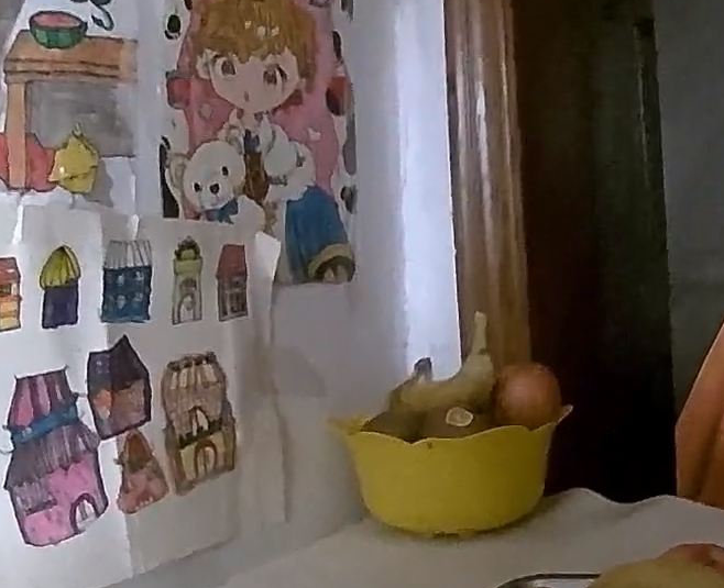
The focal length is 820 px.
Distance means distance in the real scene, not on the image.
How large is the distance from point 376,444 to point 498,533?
0.445 feet

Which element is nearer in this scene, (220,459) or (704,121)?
(220,459)

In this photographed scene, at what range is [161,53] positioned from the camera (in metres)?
0.632

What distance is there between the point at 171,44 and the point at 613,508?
578mm

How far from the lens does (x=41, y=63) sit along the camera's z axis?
53.8cm

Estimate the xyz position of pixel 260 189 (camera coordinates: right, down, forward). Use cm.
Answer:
(-9.2, -9.4, 72.4)

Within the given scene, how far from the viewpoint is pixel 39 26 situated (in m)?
0.535

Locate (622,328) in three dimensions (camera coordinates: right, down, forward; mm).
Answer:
(322, 38, 984)

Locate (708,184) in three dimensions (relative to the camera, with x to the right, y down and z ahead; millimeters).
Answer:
(405, -144, 917)

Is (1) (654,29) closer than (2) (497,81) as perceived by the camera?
No

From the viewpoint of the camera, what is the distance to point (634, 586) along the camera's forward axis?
394 mm

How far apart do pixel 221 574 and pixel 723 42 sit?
0.813 metres

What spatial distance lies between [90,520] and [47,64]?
0.319 metres

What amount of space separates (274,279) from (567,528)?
34.3 centimetres

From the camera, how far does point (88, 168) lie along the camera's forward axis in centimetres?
57.0

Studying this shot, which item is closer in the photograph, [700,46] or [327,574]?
[327,574]

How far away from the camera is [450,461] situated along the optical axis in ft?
2.158

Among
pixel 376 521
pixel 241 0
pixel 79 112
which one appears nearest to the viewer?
pixel 79 112

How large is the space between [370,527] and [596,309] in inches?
16.80

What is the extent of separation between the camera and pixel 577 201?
969mm

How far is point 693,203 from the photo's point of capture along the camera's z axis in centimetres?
92.8

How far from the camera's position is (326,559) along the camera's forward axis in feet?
2.207

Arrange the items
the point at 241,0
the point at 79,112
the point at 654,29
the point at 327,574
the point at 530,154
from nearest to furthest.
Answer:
the point at 79,112, the point at 327,574, the point at 241,0, the point at 530,154, the point at 654,29
